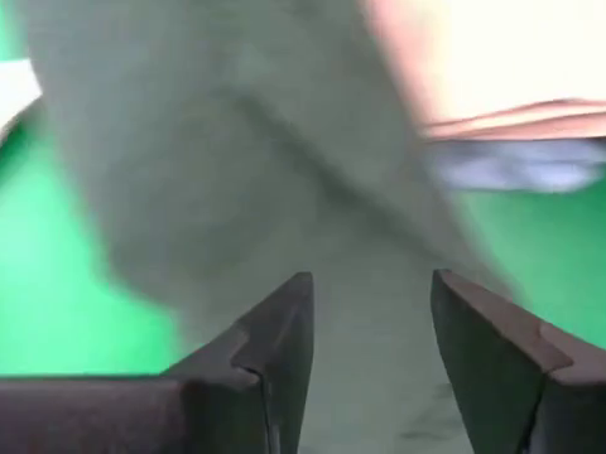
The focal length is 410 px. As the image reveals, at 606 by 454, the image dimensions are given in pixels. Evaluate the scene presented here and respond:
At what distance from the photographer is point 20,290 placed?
0.27 meters

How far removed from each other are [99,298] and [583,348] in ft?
0.87

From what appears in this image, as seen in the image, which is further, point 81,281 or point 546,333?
point 81,281

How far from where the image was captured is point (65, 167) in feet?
0.83

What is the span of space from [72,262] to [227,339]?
0.767 ft

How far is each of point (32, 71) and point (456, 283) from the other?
26.0 centimetres

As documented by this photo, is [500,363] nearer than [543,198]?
Yes

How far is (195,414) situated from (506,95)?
17.8 centimetres

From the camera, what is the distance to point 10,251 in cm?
26.5

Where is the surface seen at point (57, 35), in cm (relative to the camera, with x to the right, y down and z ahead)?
(-13.7, -10.7, 23.7)

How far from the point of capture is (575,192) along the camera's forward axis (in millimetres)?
235

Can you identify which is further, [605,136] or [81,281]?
[81,281]

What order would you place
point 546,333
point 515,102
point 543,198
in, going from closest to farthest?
point 546,333
point 515,102
point 543,198

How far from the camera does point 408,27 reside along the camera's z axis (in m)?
0.18

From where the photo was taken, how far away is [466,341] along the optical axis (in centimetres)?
8.2

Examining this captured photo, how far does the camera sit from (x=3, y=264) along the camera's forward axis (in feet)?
0.87

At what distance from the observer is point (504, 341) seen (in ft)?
0.22

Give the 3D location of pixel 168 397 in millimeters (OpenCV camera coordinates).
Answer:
(-11, 14, 35)

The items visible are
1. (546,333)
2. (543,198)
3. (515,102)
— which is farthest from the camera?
(543,198)

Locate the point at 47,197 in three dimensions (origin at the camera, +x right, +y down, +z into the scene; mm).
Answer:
(-156, -18, 259)

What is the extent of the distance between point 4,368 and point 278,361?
290mm

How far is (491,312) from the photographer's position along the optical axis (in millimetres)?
76
